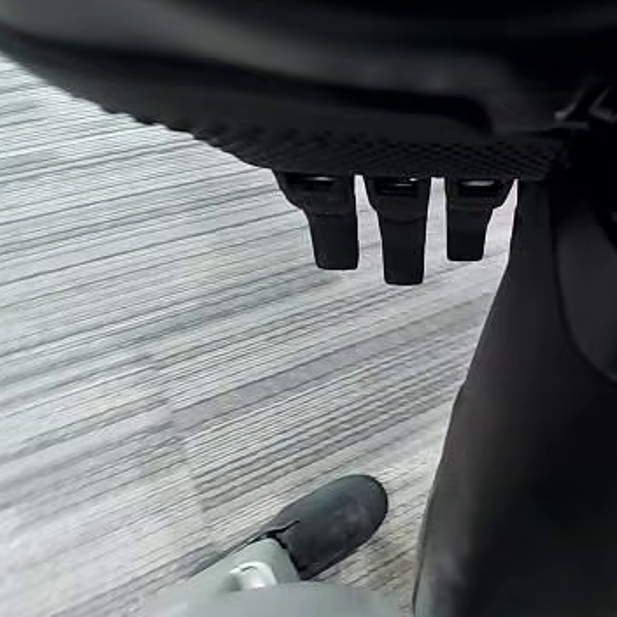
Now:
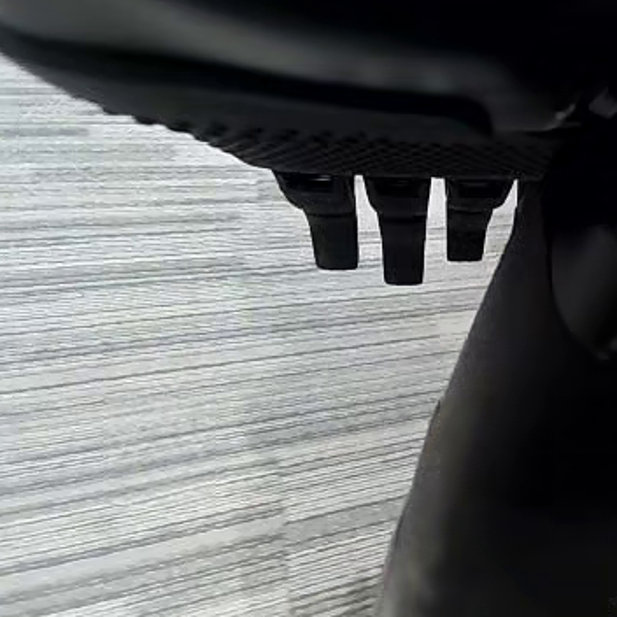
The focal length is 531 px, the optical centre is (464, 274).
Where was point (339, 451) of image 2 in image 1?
[216, 336]
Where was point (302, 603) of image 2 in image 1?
[207, 478]
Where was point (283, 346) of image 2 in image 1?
[132, 240]
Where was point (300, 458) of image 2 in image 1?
[174, 349]
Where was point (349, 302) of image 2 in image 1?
[200, 184]
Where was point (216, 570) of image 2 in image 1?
[108, 465]
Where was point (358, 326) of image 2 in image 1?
[215, 209]
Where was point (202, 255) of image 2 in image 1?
[11, 153]
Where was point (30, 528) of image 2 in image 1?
out of view
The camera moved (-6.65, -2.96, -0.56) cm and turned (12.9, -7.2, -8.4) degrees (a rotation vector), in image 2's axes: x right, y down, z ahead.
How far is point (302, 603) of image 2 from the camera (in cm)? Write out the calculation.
Same point in image 1: (207, 478)
Lens distortion: small
Without the rotation = (207, 478) rotated by (-12.9, 7.2, 8.4) degrees = (225, 574)
Shift in x = 225 - 302 = -77 px
Pixels from centre = 225 - 464 = -239 px
Depth = (focal length * move right - pixels from centre * move ahead) / shift = (531 * (-6.65) - (-239) * (-0.56)) / (-77) = (-3531.15 - 133.84) / (-77) = -3664.99 / (-77) = 47.6 cm
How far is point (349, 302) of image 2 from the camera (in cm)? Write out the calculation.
Same point in image 1: (200, 184)
Lens distortion: small
Without the rotation = (200, 184) rotated by (-12.9, 7.2, 8.4) degrees = (289, 275)
Shift in x = 289 - 349 = -60 px
Pixels from centre = 289 - 464 = -175 px
Depth = (focal length * move right - pixels from centre * move ahead) / shift = (531 * (-6.65) - (-175) * (-0.56)) / (-60) = (-3531.15 - 98) / (-60) = -3629.15 / (-60) = 60.5 cm
